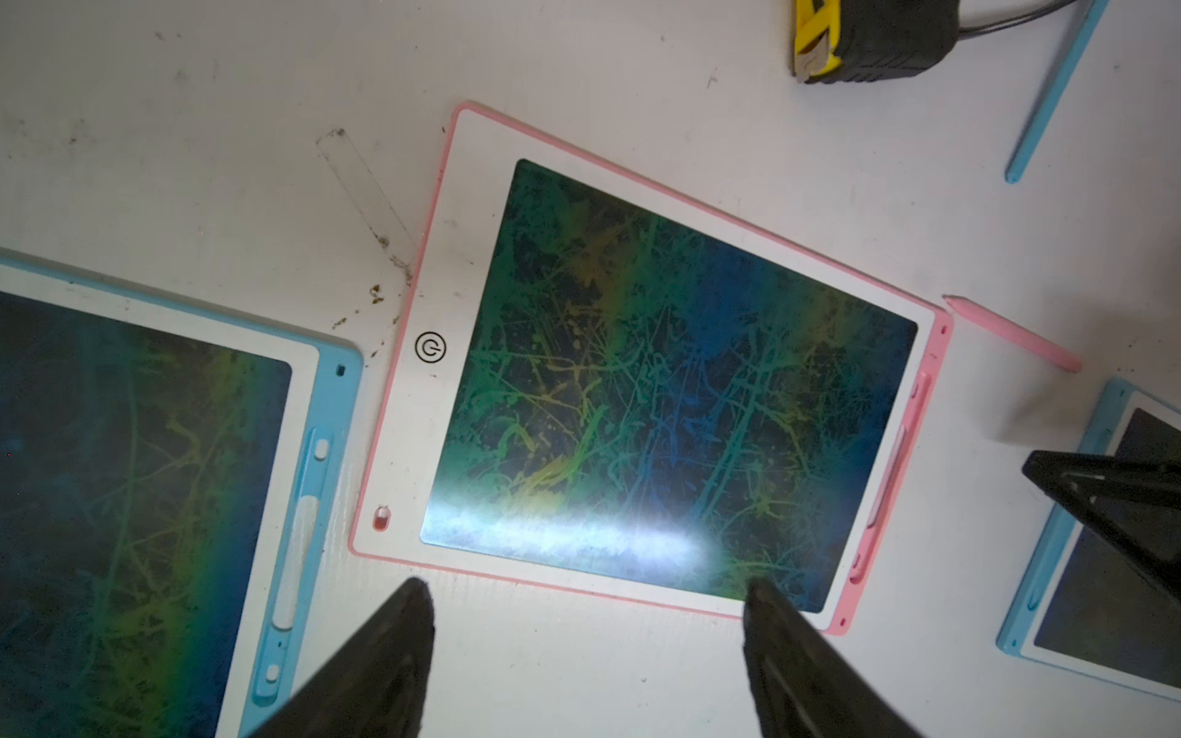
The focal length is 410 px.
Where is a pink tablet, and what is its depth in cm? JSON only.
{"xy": [658, 393], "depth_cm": 20.8}
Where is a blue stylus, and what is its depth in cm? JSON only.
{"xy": [1052, 93], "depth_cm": 23.6}
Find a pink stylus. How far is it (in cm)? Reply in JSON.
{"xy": [966, 309], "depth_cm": 24.4}
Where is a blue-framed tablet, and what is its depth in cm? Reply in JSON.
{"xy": [178, 413], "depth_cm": 16.4}
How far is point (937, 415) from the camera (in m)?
0.249
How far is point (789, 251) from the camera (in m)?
0.213
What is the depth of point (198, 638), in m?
0.177
